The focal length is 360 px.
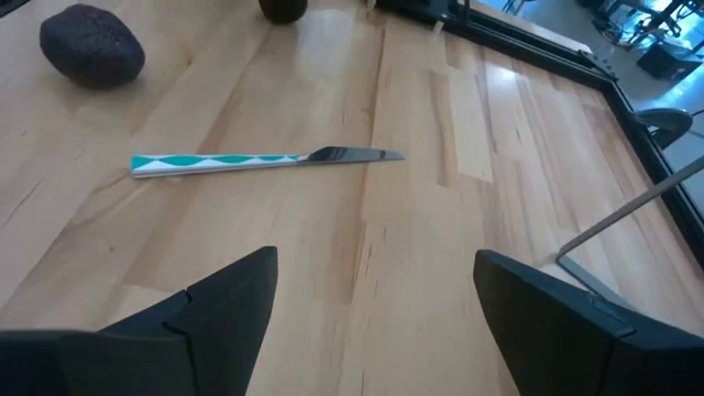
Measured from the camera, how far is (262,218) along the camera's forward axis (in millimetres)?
260

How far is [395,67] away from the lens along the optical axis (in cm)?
44.0

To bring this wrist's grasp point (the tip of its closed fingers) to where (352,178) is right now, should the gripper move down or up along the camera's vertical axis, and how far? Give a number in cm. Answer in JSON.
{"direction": "up", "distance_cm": 3.7}

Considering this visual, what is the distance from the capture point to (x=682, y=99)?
10.722 feet

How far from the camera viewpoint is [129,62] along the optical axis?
0.274m

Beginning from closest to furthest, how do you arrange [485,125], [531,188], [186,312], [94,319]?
[186,312] < [94,319] < [531,188] < [485,125]

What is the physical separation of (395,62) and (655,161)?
1.227 ft

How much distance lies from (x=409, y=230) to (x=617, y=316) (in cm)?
22.9

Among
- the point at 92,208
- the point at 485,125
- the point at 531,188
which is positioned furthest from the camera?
the point at 485,125

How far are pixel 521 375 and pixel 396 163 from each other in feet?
0.874

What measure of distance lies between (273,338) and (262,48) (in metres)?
0.301

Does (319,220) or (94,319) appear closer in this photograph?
(94,319)

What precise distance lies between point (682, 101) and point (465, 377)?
4338 millimetres

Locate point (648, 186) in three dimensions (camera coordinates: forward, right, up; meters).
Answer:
(0.458, 0.388, 0.018)

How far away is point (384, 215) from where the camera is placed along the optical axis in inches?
11.64

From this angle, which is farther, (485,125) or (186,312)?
(485,125)

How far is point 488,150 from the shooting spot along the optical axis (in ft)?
1.298

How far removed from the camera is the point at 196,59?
34.2cm

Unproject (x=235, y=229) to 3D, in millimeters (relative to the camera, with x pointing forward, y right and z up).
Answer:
(249, -79, -20)

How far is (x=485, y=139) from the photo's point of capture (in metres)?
0.407

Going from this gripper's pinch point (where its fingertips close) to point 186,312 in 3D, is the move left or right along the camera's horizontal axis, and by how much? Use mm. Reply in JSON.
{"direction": "left", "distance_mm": 40}

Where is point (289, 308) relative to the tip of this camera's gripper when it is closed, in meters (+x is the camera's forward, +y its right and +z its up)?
(0.119, -0.048, -0.050)

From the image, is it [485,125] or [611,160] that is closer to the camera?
[485,125]

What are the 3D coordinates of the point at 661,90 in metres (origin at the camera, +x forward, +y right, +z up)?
(3.270, 2.890, 1.016)

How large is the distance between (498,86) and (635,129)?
218 mm

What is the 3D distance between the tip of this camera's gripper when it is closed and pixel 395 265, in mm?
165

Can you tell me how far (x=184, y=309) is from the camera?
0.066 metres
